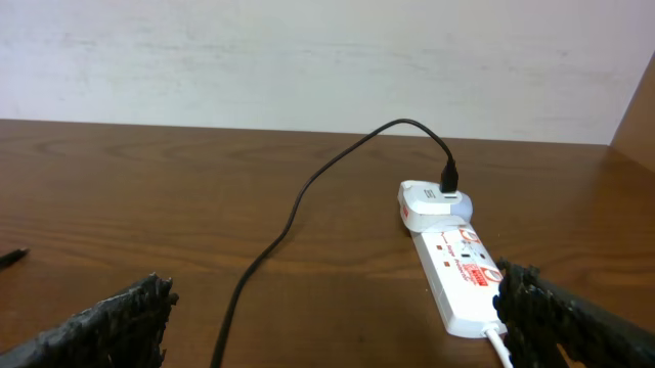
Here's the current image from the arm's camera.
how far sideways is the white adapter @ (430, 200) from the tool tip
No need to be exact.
103 mm to the right
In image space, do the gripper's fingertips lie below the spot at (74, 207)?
yes
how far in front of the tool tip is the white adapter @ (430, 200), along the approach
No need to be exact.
220 mm
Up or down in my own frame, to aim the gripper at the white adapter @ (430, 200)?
down
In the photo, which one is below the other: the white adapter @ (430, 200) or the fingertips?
the fingertips
